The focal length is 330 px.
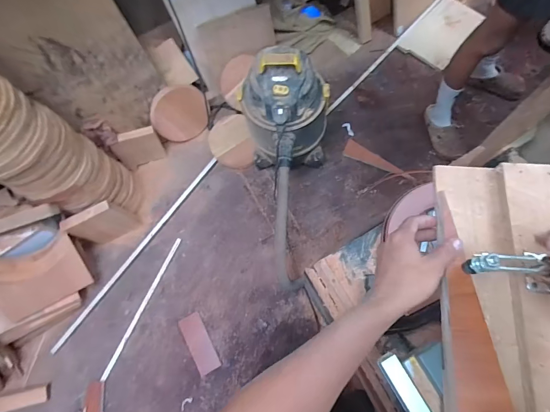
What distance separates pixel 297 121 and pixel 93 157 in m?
0.69

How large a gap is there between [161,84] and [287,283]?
92.0 centimetres

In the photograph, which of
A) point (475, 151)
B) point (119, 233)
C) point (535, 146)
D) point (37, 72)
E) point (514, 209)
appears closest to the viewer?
point (514, 209)

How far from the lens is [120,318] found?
4.333 feet

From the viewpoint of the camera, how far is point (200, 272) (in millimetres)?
1330

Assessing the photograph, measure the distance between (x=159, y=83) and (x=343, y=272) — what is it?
1082 millimetres

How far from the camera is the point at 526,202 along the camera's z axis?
1.299 ft

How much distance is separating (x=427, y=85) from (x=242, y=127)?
0.88 meters

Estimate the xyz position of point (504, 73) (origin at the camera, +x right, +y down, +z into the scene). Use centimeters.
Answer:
(104.2, -60.0, 141.3)

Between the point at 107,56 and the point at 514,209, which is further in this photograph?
the point at 107,56

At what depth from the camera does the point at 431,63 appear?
1.58m

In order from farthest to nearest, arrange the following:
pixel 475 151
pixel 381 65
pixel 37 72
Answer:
pixel 381 65 → pixel 37 72 → pixel 475 151

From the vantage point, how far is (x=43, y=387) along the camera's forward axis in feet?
4.11

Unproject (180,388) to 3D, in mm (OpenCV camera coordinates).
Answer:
(-323, 639, 1188)

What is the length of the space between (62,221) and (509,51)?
1.95m

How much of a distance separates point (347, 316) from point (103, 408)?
1281mm

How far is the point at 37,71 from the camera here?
1193 millimetres

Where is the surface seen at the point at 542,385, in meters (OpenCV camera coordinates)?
(0.293, 0.196, 0.337)

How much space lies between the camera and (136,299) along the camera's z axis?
133.8 centimetres

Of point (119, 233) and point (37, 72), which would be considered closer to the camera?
point (37, 72)

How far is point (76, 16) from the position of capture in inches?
42.80

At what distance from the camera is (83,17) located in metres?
1.09

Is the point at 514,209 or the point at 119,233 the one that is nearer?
the point at 514,209
